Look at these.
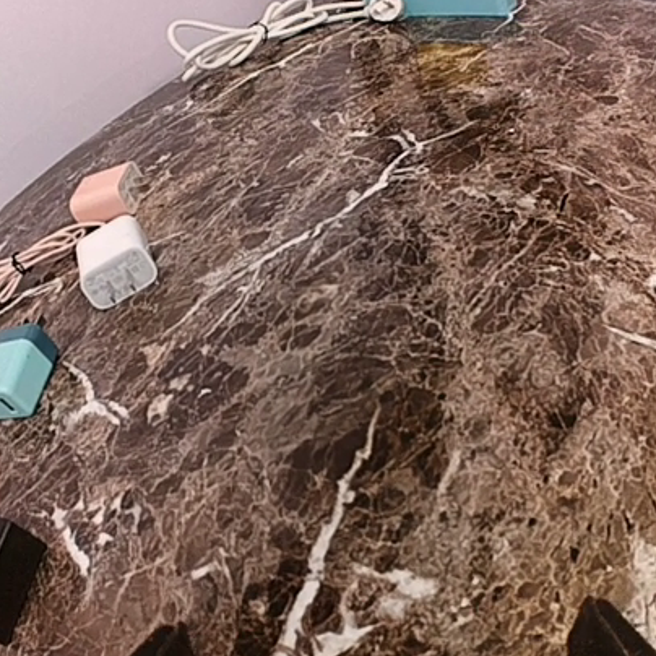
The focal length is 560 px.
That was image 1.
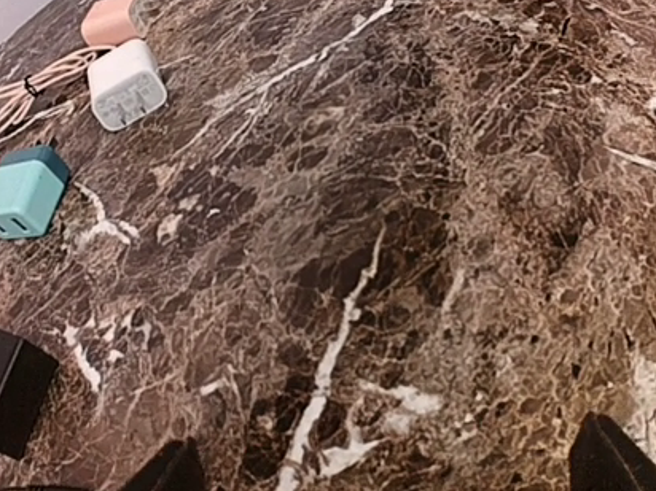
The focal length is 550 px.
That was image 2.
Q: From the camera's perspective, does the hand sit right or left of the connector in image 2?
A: Right
